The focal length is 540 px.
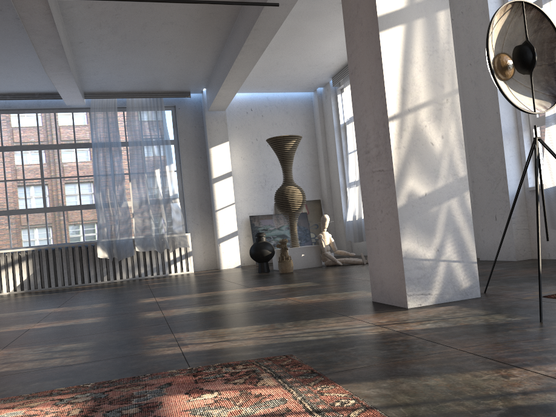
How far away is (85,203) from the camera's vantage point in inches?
455

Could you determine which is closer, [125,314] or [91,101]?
[125,314]

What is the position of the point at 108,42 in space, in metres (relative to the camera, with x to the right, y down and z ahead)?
(-2.72, -2.67, 8.86)

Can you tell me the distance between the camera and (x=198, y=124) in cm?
1234

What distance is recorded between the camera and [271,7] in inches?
270

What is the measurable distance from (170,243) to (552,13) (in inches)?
314

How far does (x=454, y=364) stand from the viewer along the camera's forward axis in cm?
206

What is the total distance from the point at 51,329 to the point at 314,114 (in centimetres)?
948

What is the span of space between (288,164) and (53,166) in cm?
524

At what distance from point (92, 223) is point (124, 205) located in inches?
31.9

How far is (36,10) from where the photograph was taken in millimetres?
6487

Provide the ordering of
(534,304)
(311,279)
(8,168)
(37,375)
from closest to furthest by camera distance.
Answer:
1. (37,375)
2. (534,304)
3. (311,279)
4. (8,168)

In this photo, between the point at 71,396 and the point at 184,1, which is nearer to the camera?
the point at 71,396

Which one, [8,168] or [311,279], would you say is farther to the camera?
[8,168]

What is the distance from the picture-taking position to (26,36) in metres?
8.37

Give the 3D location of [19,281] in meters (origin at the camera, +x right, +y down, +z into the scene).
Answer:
(-5.08, 1.44, 10.83)

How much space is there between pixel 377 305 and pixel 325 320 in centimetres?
57

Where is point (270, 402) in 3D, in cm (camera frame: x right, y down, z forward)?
(-2, 66, 182)

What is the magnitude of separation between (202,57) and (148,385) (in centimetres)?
849

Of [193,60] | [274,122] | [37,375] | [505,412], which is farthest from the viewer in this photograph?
[274,122]

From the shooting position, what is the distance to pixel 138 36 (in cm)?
874

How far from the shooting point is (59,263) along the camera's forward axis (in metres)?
11.0

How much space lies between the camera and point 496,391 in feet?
5.52
